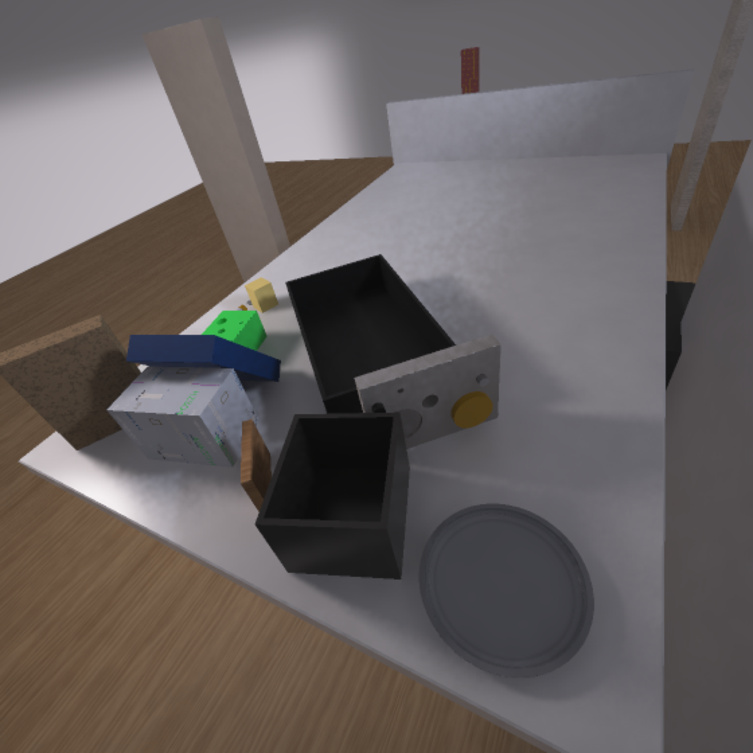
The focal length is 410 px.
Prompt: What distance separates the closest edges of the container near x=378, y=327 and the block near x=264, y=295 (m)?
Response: 0.060

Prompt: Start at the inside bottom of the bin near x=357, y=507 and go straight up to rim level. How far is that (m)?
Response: 0.086

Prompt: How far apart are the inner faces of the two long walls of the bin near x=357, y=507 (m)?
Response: 0.100

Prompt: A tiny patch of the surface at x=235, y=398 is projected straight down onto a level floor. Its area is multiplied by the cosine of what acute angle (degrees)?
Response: 90

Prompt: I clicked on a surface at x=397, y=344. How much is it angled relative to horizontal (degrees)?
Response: 0

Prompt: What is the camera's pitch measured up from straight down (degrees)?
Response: 49

